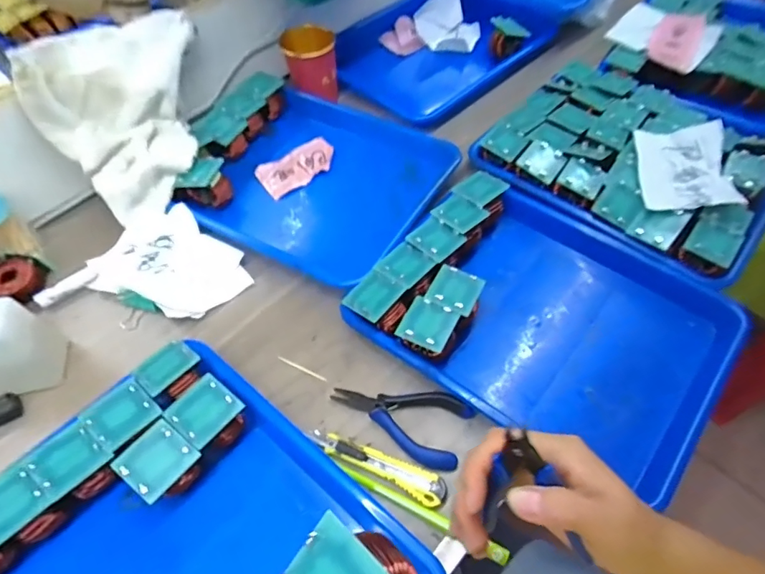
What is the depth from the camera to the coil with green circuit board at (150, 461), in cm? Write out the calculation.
Edges: (129, 486), (181, 435)
Real size across the line of sight ≈ 5.8 cm
Size in the image = √((181 - 129)² + (486 - 435)²) = 73 px
Focal length ≈ 470 px
Distance from the camera = focal length · real size / size in the image = 470 · 5.8 / 73 = 37.3 cm
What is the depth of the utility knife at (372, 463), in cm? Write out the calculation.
Edges: (314, 430), (445, 501)
Real size across the line of sight ≈ 12.5 cm
Size in the image = √((445 - 314)² + (501 - 430)²) = 149 px
Distance from the camera = focal length · real size / size in the image = 470 · 12.5 / 149 = 39.4 cm
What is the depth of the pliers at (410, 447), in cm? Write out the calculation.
Edges: (330, 394), (458, 458)
Real size across the line of sight ≈ 12.5 cm
Size in the image = √((458 - 330)² + (458 - 394)²) = 143 px
Distance from the camera = focal length · real size / size in the image = 470 · 12.5 / 143 = 41.1 cm
